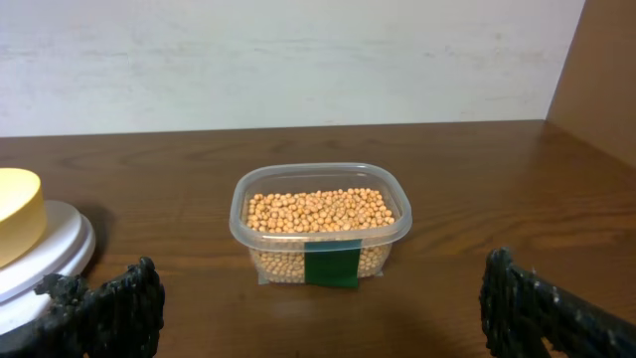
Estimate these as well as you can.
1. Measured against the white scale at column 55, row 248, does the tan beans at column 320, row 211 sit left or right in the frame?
right
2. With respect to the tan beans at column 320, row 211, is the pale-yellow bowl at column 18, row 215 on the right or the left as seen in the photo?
left
